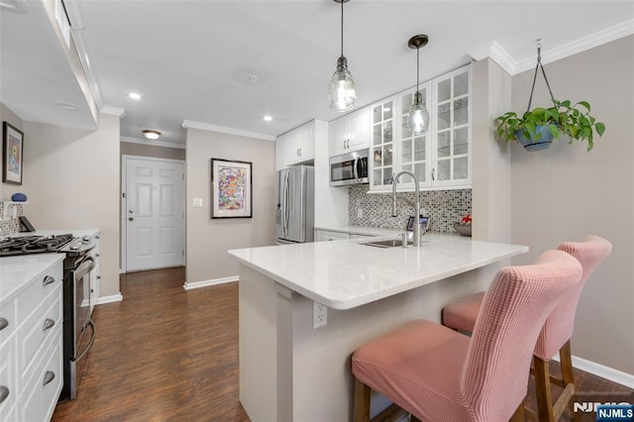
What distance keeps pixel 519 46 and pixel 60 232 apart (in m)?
4.39

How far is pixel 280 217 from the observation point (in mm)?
4094

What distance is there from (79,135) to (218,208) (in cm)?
178

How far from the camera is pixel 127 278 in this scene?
4430mm

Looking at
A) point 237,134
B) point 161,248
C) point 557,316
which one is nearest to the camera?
point 557,316

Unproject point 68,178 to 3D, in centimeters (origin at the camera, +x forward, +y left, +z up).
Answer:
(313, 282, 37)

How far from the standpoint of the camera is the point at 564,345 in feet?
4.50

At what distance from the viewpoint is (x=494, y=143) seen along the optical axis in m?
2.17

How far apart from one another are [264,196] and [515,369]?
4.11m

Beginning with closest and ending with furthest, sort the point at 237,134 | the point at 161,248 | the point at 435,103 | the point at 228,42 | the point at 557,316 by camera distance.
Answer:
the point at 557,316 → the point at 228,42 → the point at 435,103 → the point at 237,134 → the point at 161,248

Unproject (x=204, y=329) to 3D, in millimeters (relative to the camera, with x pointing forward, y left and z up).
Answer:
(2613, 1067, -1123)

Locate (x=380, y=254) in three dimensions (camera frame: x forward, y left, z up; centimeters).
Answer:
(150, -35, -24)

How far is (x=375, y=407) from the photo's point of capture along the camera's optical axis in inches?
52.2

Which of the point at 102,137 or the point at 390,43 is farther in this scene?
the point at 102,137

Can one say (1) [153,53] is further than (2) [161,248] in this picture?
No

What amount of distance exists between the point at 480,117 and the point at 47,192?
436 centimetres

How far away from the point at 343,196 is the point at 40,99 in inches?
129

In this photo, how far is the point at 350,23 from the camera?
180 centimetres

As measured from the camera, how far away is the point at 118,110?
3.29 m

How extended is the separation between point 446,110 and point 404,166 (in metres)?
0.62

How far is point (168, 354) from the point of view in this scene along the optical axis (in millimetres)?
2170

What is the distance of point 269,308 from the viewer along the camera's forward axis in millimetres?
1251

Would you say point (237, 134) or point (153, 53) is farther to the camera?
point (237, 134)
